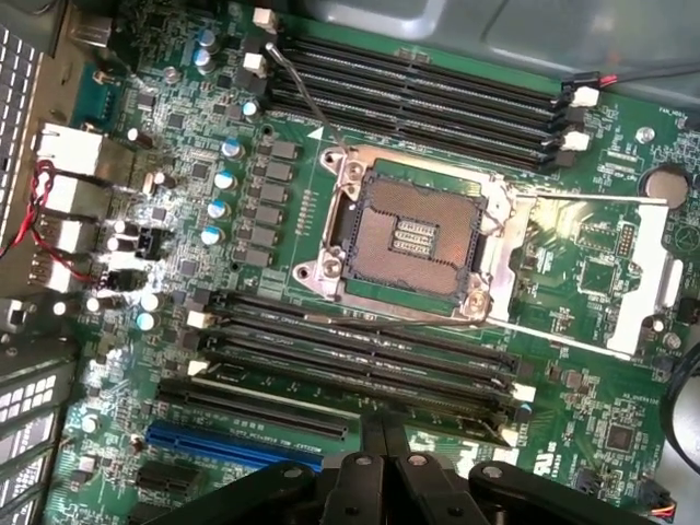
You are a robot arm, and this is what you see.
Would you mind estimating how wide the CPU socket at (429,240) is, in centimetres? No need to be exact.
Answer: About 9 centimetres.
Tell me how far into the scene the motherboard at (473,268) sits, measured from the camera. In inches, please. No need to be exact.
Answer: 8 inches, roughly.
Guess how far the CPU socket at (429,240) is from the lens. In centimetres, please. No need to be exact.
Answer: That's 21 centimetres.
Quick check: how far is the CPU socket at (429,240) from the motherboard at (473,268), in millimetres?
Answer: 25 millimetres or so.
